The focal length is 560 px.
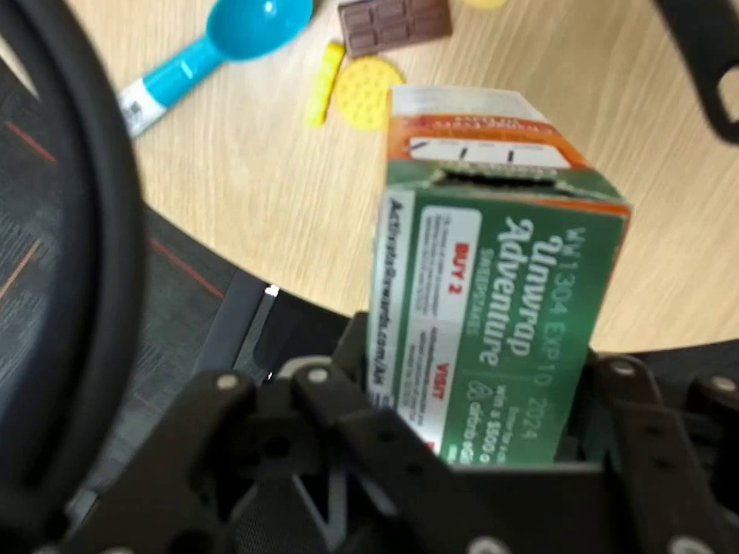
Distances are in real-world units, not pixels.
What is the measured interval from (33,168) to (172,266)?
0.369 meters

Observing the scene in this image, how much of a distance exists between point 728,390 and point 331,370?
0.272 ft

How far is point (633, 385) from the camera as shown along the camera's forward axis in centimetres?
12.3

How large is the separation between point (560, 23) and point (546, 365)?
0.977 ft

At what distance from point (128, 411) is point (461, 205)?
1717 millimetres

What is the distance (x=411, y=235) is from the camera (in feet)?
0.365

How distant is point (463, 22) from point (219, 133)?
0.181 m

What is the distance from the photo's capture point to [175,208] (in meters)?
0.435

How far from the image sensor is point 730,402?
0.383 feet

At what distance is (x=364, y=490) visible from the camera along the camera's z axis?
9.5cm

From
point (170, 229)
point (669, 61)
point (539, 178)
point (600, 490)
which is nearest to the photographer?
point (600, 490)

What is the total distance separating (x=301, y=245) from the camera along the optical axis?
44.3 centimetres

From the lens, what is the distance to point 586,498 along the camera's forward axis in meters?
0.092

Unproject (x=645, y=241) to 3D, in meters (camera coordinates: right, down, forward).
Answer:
(0.202, -0.026, 0.424)

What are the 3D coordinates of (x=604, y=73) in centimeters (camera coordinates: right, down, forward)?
(15.0, -13.0, 36.8)

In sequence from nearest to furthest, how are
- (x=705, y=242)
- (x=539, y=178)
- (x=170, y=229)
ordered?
(x=539, y=178) → (x=705, y=242) → (x=170, y=229)

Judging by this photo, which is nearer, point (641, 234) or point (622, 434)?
point (622, 434)

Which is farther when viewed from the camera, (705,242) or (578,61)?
(705,242)

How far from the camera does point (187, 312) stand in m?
1.422

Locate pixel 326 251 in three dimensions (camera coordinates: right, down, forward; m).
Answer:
(-0.034, -0.020, 0.444)

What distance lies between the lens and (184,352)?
148.9 centimetres

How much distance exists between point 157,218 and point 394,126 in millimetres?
1245

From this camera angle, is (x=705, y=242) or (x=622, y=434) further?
(x=705, y=242)
